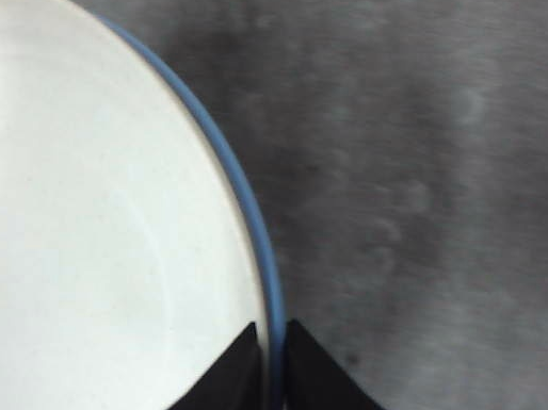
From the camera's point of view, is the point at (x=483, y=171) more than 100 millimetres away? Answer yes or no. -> yes
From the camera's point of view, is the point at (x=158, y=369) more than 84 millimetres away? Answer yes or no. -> yes
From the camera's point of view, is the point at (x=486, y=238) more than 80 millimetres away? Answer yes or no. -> yes
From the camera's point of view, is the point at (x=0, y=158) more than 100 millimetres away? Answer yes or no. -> yes
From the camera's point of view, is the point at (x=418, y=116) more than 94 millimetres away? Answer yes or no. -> yes
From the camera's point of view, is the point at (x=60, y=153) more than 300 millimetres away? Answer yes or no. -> no
